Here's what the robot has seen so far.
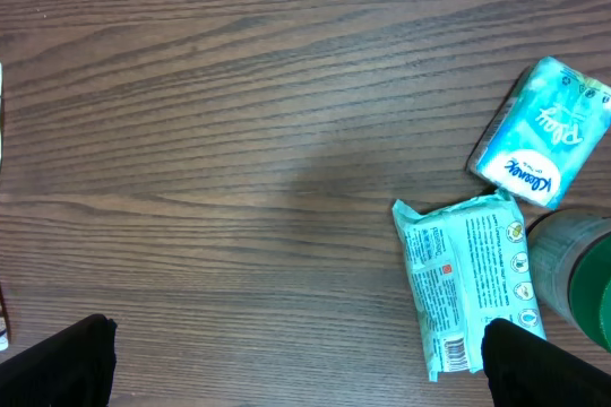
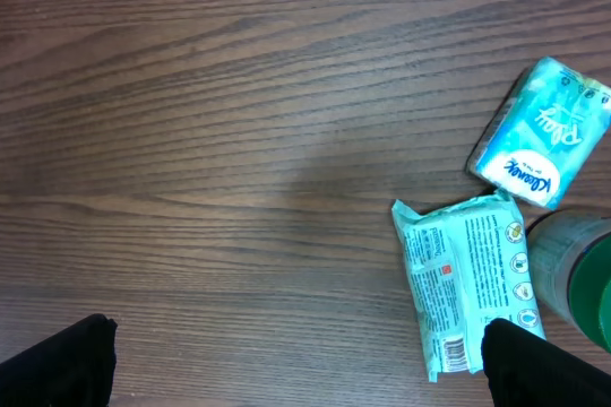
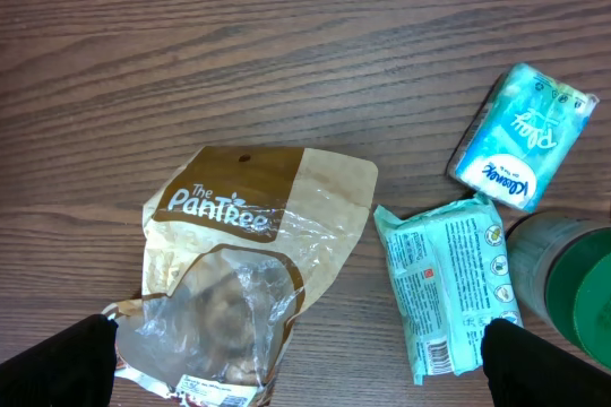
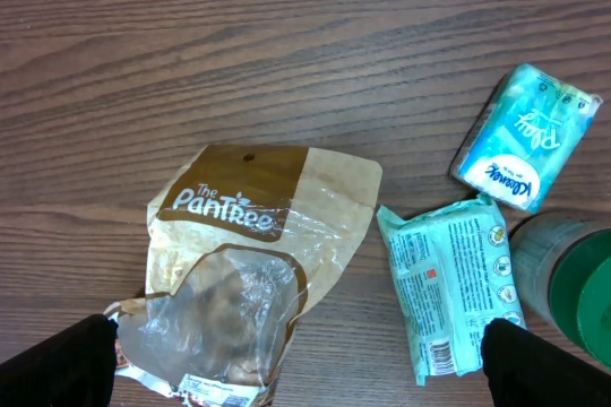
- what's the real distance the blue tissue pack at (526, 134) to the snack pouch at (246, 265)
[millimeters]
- 180 millimeters.
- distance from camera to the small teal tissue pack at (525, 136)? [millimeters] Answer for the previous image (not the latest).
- 210 millimeters.
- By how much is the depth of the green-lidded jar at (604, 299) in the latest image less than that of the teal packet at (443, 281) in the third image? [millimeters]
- 64 millimeters.
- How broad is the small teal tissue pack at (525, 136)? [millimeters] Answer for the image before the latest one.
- 55 millimeters.
